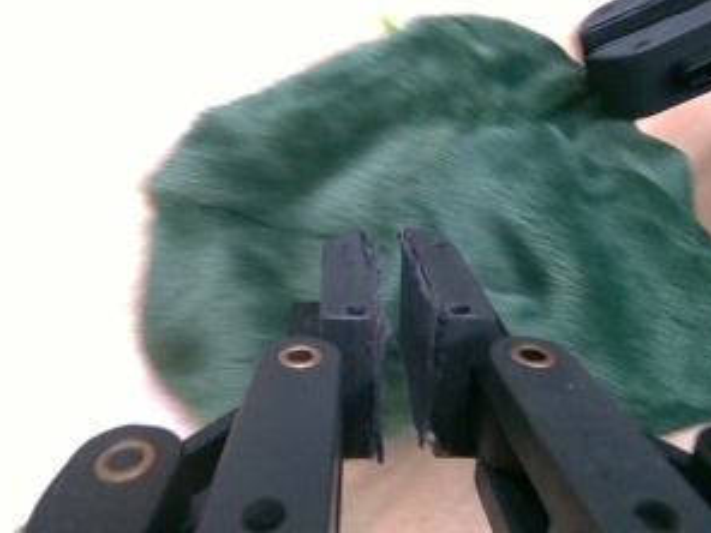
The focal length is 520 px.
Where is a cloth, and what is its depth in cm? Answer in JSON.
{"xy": [443, 133], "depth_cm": 15.3}
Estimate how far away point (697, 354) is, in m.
0.12
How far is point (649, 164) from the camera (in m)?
0.16
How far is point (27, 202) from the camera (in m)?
0.17
